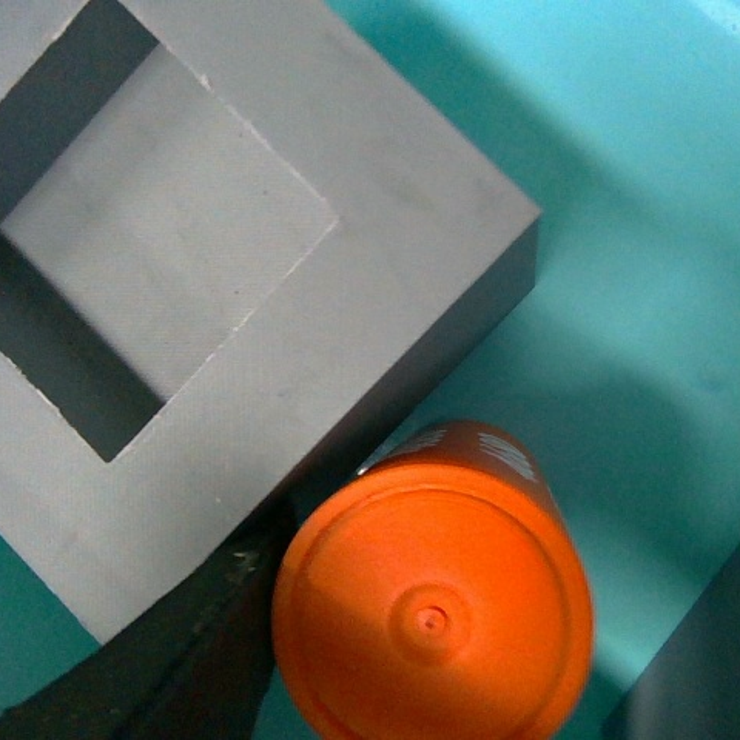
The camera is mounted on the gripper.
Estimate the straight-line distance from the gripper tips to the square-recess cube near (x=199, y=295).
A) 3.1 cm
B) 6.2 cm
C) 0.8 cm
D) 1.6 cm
B

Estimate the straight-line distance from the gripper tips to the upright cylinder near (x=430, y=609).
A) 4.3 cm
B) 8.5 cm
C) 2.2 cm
C

